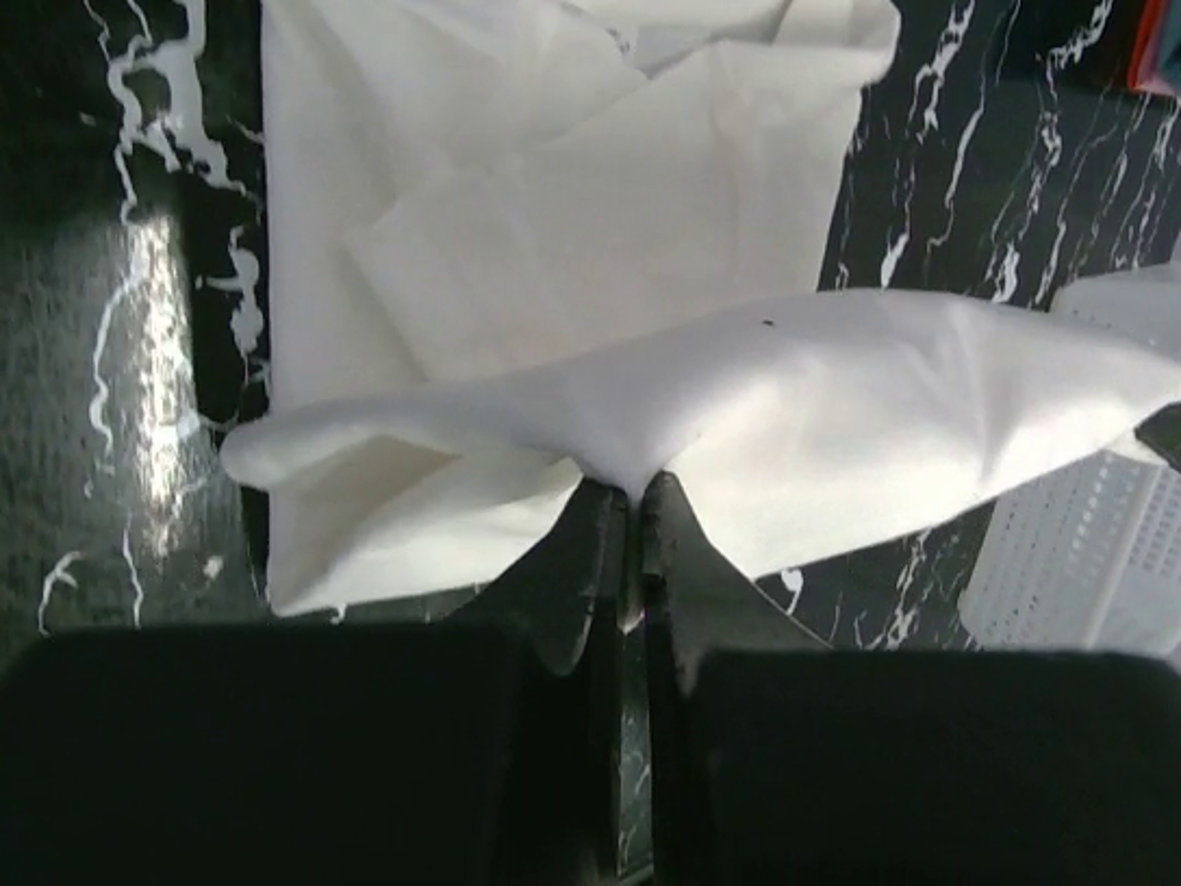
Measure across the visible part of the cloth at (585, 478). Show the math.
Real size ≈ 27.1 cm
Endpoints: (273, 550), (1147, 350)
Size in the image = sqrt((1147 - 273)^2 + (550 - 350)^2) = 897 px
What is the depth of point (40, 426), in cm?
20.9
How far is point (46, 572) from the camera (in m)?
0.22
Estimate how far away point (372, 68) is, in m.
0.22
